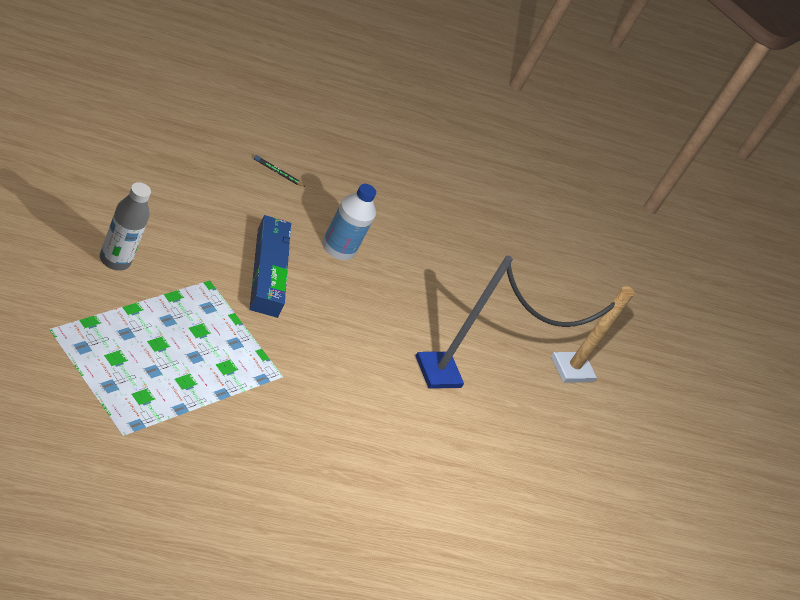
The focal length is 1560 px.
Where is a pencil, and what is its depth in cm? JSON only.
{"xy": [278, 170], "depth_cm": 271.8}
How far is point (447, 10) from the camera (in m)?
3.281
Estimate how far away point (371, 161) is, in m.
2.846
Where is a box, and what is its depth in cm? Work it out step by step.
Pixel: (270, 266)
Opposite edges: (254, 264), (287, 268)
Size in the image = sqrt((287 - 254)**2 + (268 - 264)**2) = 33 px
Real size ~ 5.6 cm
Distance from the camera = focal length * real size / size in the image = 1560 * 5.6 / 33 = 264.7 cm
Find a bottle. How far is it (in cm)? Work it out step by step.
Pixel: (350, 223)
Opposite edges: (335, 213), (368, 229)
Size in the image = sqrt((368 - 335)**2 + (229 - 213)**2) = 37 px
Real size ~ 6.1 cm
Distance from the camera = focal length * real size / size in the image = 1560 * 6.1 / 37 = 257.2 cm
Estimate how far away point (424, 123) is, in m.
2.985
